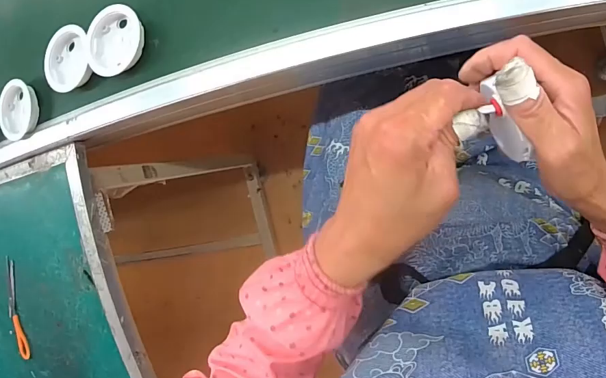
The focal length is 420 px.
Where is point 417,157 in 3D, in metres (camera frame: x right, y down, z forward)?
(0.062, -0.017, 0.223)

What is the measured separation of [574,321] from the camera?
0.802ft

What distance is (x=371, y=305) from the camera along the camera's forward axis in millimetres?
425

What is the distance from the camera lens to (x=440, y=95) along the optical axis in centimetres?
22.6

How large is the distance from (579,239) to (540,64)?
0.240 meters

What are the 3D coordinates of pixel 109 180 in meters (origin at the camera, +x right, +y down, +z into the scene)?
(-0.264, -0.005, 0.529)

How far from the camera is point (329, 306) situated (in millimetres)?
273

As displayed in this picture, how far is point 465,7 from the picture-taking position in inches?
12.34

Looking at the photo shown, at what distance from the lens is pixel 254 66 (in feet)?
1.161

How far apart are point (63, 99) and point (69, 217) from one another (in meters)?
0.137

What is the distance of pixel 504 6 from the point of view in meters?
0.302

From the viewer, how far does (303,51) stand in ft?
1.136

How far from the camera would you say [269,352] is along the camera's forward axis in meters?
0.301

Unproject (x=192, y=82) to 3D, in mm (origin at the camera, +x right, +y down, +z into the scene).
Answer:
(-103, -94, 367)

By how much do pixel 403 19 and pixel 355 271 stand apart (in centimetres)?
21.4

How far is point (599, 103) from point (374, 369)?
0.636 meters
